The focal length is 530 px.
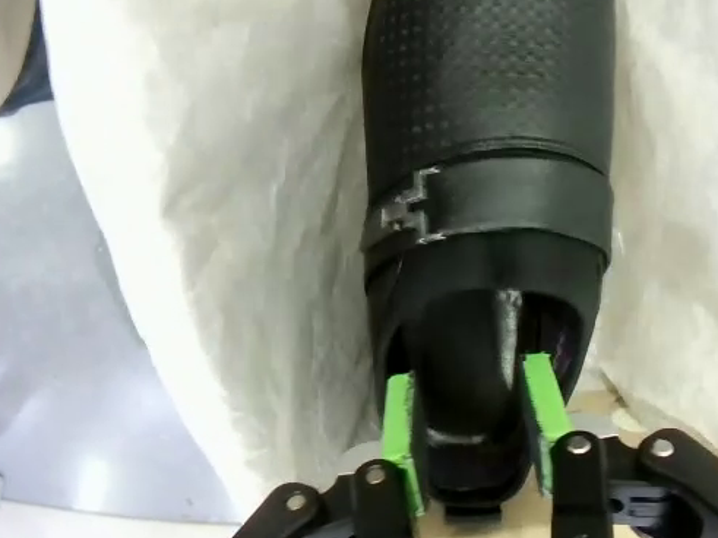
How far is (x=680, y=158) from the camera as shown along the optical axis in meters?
0.169

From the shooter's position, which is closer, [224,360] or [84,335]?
[224,360]

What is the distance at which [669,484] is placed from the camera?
8.6 centimetres

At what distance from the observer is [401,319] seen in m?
0.151

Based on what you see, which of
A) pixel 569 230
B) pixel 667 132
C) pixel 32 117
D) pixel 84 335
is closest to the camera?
pixel 569 230

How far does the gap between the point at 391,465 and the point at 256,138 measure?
0.089 m

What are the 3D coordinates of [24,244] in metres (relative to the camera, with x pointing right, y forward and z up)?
(-0.926, 1.264, 0.064)

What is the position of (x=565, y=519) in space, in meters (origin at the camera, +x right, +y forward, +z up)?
(0.037, 0.083, -0.045)

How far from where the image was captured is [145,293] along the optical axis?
0.126 metres

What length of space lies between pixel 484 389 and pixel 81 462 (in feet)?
6.307

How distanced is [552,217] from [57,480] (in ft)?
7.052

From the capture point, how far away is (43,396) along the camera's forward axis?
1510 mm

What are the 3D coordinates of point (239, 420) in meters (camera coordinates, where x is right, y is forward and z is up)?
(-0.034, 0.143, -0.043)

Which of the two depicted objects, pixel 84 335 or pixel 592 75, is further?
pixel 84 335

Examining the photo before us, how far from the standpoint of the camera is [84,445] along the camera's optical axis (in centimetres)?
159.1

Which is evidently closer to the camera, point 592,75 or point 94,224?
point 592,75

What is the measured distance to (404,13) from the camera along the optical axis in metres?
0.149

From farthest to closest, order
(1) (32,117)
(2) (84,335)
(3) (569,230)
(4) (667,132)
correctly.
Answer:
(2) (84,335) → (1) (32,117) → (4) (667,132) → (3) (569,230)

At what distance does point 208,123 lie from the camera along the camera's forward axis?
0.121 m

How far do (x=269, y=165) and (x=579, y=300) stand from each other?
0.309ft

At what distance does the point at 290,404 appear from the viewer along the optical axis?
0.164 meters

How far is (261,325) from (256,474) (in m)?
0.047
